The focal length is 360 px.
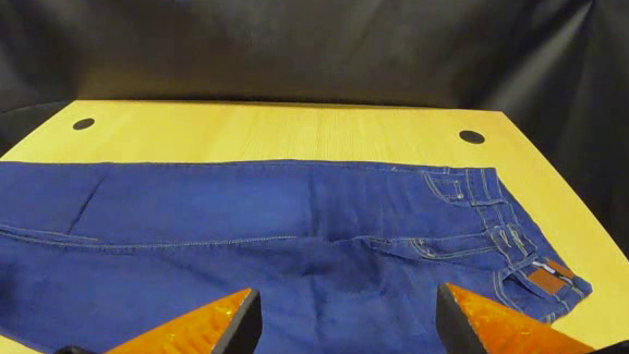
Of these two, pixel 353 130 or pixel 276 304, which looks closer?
pixel 276 304

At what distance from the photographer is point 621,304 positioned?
0.862ft

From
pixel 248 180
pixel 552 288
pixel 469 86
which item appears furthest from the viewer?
pixel 469 86

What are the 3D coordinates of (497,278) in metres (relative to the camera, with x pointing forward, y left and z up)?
(0.319, -0.189, -0.128)

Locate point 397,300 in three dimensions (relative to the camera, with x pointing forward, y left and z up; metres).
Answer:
(0.317, -0.078, -0.139)

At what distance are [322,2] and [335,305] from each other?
20.94 inches

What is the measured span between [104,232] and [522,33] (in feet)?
2.839

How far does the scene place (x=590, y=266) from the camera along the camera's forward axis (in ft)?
1.060

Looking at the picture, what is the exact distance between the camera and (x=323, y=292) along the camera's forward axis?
0.329 meters

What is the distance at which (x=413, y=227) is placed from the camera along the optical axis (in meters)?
0.401

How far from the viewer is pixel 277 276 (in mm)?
344

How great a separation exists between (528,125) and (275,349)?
0.802 meters

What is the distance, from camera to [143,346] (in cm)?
9.6

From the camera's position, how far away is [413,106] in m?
0.682

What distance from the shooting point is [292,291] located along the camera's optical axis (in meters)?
0.329

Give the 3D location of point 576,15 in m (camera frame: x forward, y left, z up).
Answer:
(0.580, -0.633, 0.432)

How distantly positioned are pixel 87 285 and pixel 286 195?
0.921 ft

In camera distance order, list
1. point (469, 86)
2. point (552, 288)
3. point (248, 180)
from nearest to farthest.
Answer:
point (552, 288)
point (248, 180)
point (469, 86)

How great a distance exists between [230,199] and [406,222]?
0.727 feet

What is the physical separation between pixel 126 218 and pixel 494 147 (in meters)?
0.589

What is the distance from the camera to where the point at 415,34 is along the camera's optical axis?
580 millimetres

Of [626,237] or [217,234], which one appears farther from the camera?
[626,237]

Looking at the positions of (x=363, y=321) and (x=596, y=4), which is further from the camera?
(x=596, y=4)
